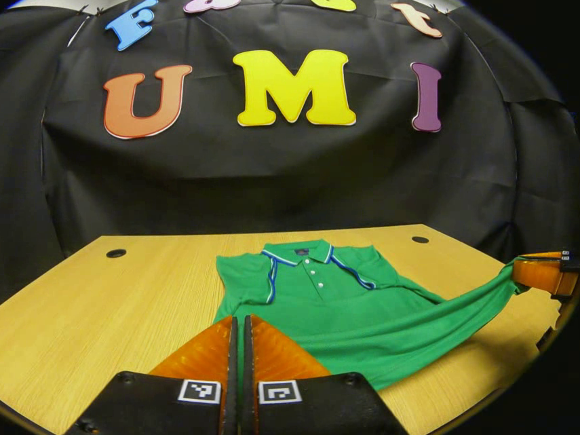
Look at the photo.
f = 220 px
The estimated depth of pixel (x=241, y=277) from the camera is 0.350 metres.
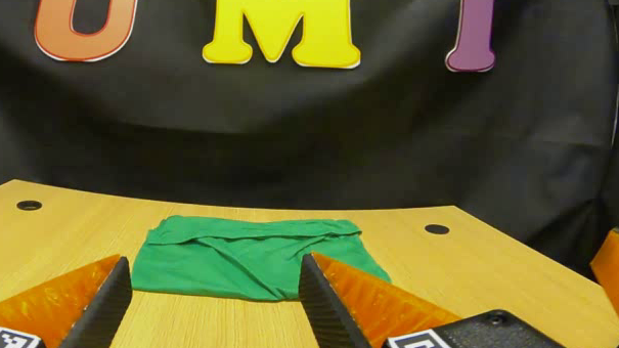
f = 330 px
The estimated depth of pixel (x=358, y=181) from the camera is 0.763 metres.
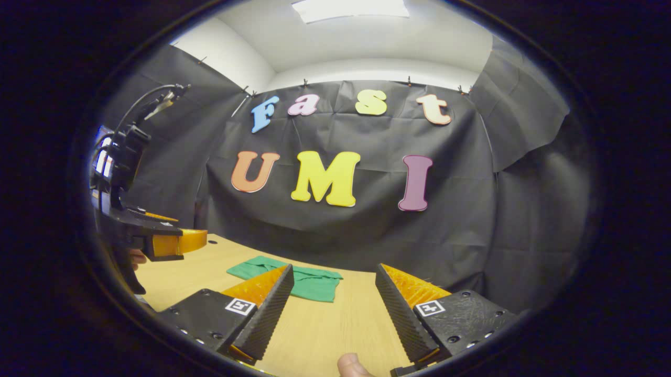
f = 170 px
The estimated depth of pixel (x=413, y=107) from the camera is 0.812 metres.
